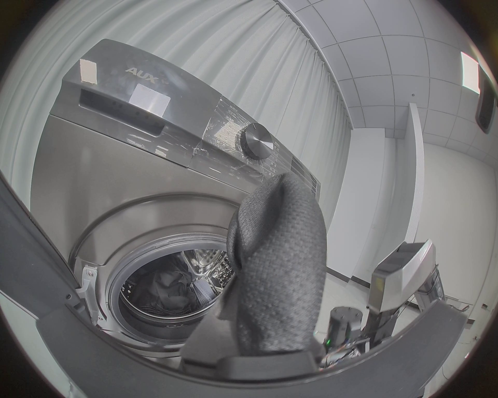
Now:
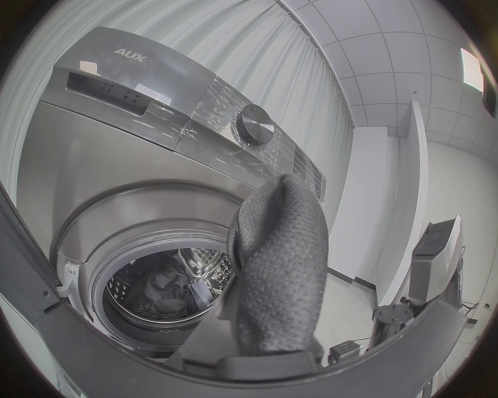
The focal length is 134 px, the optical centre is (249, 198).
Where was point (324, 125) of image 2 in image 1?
[322, 127]
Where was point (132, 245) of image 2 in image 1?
[150, 248]
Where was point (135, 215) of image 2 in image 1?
[152, 222]
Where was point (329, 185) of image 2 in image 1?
[326, 186]
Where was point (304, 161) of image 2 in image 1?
[300, 170]
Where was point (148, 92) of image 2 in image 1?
[163, 115]
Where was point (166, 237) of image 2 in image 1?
[180, 240]
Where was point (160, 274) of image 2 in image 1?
[165, 273]
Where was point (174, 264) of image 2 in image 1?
[177, 263]
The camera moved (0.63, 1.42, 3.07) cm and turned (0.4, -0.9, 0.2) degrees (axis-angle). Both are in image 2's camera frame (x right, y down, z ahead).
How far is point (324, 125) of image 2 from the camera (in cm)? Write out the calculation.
Same point in image 1: (322, 127)
Lens distortion: too large to triangulate
Estimated depth ≈ 133.8 cm
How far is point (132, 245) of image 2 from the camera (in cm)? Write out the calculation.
Same point in image 1: (150, 248)
Lens distortion: too large to triangulate
Estimated depth ≈ 12.7 cm
